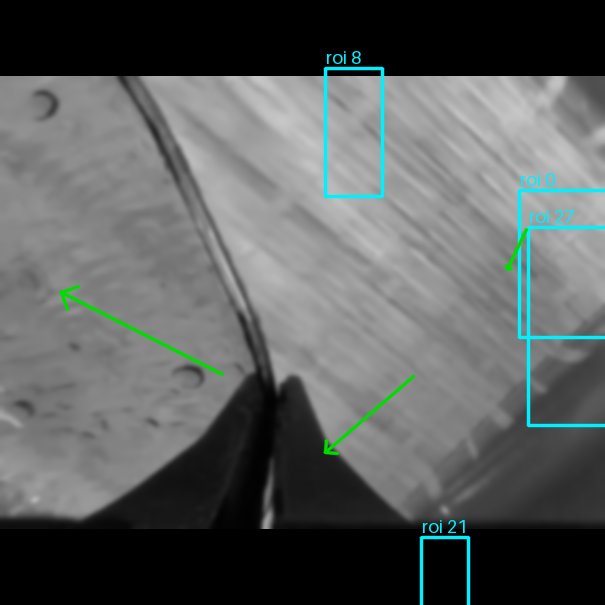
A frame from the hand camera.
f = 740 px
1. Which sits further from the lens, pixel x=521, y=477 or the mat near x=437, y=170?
Pixel x=521, y=477 is farther.
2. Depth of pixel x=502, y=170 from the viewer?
Around 21.0 cm.
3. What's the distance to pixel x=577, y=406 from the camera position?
Somewhere near 25.0 cm.
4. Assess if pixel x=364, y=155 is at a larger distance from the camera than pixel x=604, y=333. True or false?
False
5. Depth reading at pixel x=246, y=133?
It's 19.4 cm away.
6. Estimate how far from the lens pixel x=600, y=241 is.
I'd say 22.2 cm.
